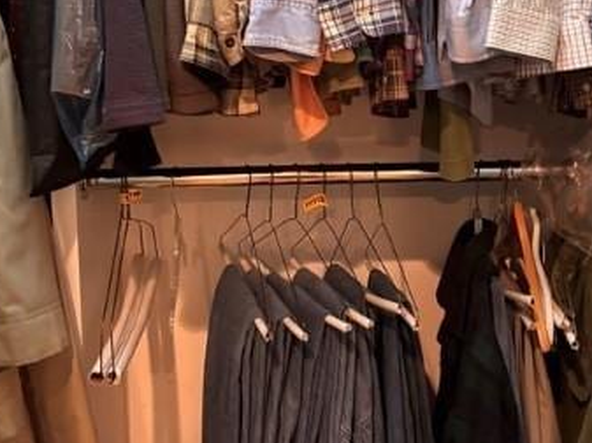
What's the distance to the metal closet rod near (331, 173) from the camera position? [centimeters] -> about 162.0 cm
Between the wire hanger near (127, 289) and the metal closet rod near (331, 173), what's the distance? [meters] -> about 0.353 m
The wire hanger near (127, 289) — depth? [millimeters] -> about 1621 mm
